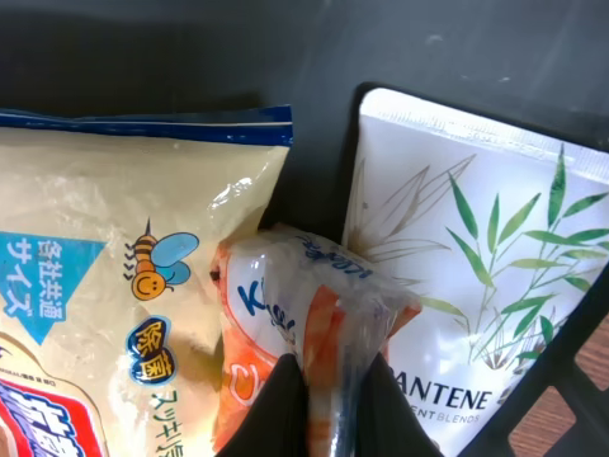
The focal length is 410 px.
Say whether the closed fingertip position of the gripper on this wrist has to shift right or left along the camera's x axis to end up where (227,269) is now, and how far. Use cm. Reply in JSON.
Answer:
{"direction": "left", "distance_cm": 2.0}

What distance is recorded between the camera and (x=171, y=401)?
0.110 metres

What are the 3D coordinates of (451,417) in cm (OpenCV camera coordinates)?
(3.8, 4.9, 10.6)

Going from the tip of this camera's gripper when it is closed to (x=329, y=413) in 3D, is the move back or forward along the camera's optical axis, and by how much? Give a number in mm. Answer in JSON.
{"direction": "back", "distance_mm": 18}

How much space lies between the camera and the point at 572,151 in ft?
0.311

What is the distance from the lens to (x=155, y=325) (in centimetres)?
10.0

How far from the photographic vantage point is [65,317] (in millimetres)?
100

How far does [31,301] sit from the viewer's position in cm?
10.0

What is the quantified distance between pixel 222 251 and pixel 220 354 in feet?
0.098

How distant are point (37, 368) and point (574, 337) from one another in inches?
5.66

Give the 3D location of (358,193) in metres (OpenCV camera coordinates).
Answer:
(0.013, -0.009, 0.102)

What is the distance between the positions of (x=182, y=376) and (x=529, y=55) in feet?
0.387

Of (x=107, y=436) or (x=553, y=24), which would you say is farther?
(x=107, y=436)

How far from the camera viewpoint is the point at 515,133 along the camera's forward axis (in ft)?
0.310

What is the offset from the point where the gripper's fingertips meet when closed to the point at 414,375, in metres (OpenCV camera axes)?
(0.025, 0.004, 0.009)

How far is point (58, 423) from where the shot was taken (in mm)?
116

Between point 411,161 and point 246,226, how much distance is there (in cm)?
4.2

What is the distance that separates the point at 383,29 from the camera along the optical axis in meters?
0.099

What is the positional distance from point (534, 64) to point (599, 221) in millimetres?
41

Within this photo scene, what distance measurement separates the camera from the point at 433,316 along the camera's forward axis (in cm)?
10.1

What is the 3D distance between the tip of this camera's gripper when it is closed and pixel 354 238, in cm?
3.4

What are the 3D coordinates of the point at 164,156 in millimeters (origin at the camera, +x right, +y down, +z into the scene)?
(-32, -16, 95)

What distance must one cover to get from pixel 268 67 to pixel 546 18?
0.067 meters
